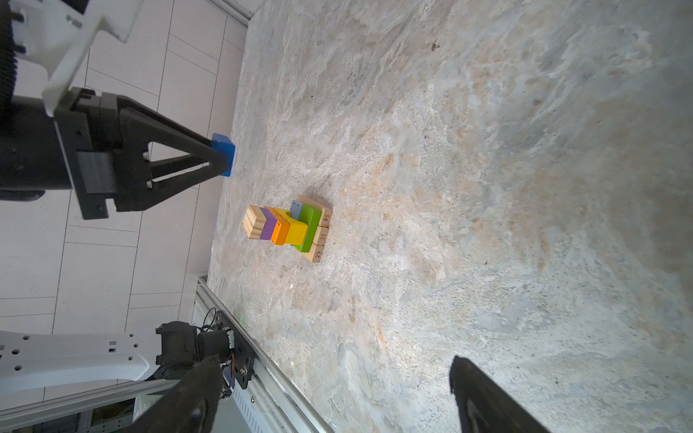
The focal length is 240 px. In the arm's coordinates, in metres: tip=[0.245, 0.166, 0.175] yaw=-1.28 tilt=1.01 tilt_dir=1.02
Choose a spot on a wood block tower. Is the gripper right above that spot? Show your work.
Wood block tower: at (288, 226)
Where the gripper would land: (471, 328)
Error right in the image ≈ -0.187 m
Error up in the image ≈ 0.106 m
Image right, in the arm's axes = (cos(yaw), sin(yaw)) = (cos(-1.28), sin(-1.28)) = (0.287, -0.958)
Image up, in the arm's axes = (-sin(yaw), cos(yaw)) = (0.958, 0.287)
Move = error right × image right + error up × image up = -0.187 × (0.287, -0.958) + 0.106 × (0.958, 0.287) = (0.048, 0.210) m
Goal = tip + move = (0.245, 0.166) + (0.048, 0.210) = (0.293, 0.376) m
Length of the move = √(0.048² + 0.210²) = 0.215 m
Lined up (within 0.02 m)? 0.215 ≥ 0.02, so no
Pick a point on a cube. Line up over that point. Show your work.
Cube: at (230, 149)
Where the gripper would land: (471, 328)
Error right in the image ≈ -0.142 m
Error up in the image ≈ 0.152 m
Image right, in the arm's axes = (cos(yaw), sin(yaw)) = (cos(-1.28), sin(-1.28)) = (0.287, -0.958)
Image up, in the arm's axes = (-sin(yaw), cos(yaw)) = (0.958, 0.287)
Move = error right × image right + error up × image up = -0.142 × (0.287, -0.958) + 0.152 × (0.958, 0.287) = (0.105, 0.180) m
Goal = tip + move = (0.245, 0.166) + (0.105, 0.180) = (0.350, 0.346) m
Length of the move = √(0.105² + 0.180²) = 0.208 m
Already lined up (within 0.02 m)? 0.208 ≥ 0.02, so no
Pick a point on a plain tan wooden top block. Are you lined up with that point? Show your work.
Plain tan wooden top block: at (254, 217)
Where the gripper would land: (471, 328)
Error right in the image ≈ -0.197 m
Error up in the image ≈ 0.111 m
Image right, in the arm's axes = (cos(yaw), sin(yaw)) = (cos(-1.28), sin(-1.28)) = (0.287, -0.958)
Image up, in the arm's axes = (-sin(yaw), cos(yaw)) = (0.958, 0.287)
Move = error right × image right + error up × image up = -0.197 × (0.287, -0.958) + 0.111 × (0.958, 0.287) = (0.050, 0.221) m
Goal = tip + move = (0.245, 0.166) + (0.050, 0.221) = (0.295, 0.387) m
Length of the move = √(0.050² + 0.221²) = 0.227 m
Lined up (within 0.02 m)? 0.227 ≥ 0.02, so no
